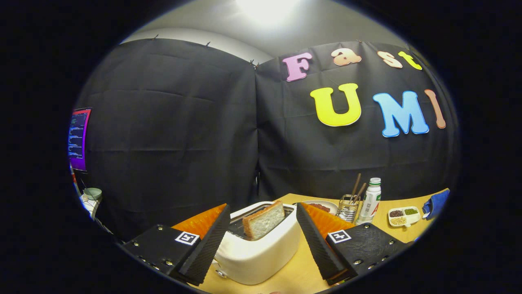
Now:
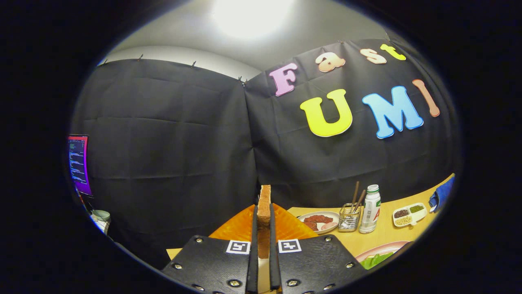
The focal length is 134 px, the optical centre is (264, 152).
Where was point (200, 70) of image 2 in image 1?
[213, 50]
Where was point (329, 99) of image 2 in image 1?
[340, 90]
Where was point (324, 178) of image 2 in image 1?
[325, 167]
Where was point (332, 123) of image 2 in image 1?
[340, 113]
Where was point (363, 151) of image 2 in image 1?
[367, 146]
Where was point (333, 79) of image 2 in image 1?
[347, 73]
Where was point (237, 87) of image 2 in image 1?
[249, 69]
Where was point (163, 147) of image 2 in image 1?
[167, 120]
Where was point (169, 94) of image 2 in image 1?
[179, 69]
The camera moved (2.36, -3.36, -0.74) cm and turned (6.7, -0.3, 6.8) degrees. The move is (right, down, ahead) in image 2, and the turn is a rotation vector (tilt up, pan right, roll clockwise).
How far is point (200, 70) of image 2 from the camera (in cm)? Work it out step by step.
Same point in image 1: (213, 50)
Lens distortion: too large to triangulate
Estimated depth ≈ 90.4 cm
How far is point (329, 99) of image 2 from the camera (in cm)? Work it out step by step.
Same point in image 1: (340, 90)
Lens distortion: too large to triangulate
Estimated depth ≈ 72.6 cm
